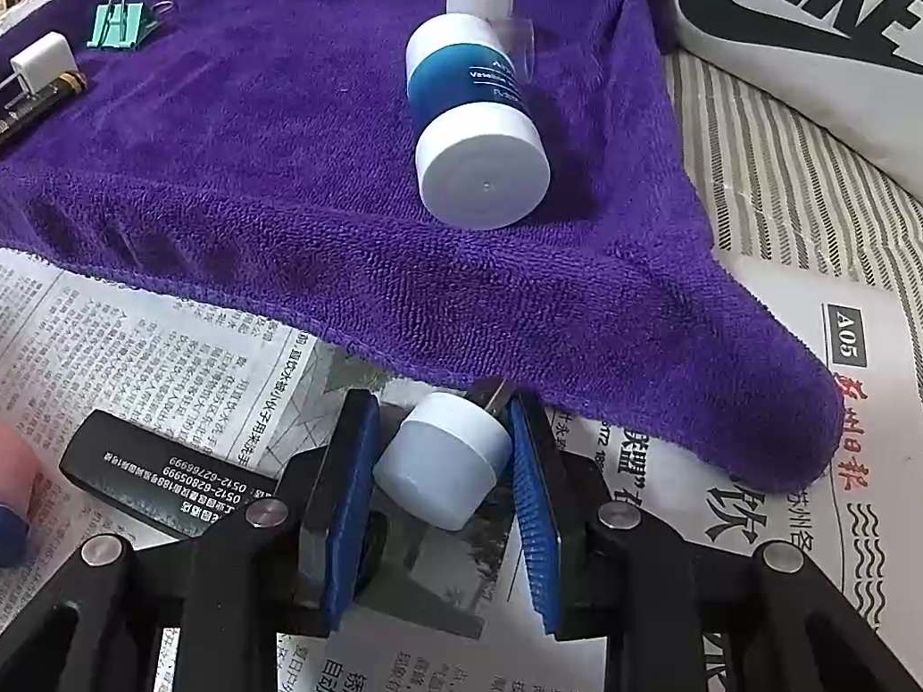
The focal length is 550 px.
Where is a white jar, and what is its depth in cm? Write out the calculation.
Location: (446, 455)
Opposite edges: (399, 425), (489, 493)
Size in pixels = √((489 - 399)² + (493 - 425)²) = 113 px
Real size ≈ 2.3 cm
Distance from the camera = focal length · real size / size in pixels = 550 · 2.3 / 113 = 11.2 cm
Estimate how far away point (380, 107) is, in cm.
20.0
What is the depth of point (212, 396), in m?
0.130
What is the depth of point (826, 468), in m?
0.103
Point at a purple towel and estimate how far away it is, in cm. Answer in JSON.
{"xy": [297, 165], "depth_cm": 17.9}
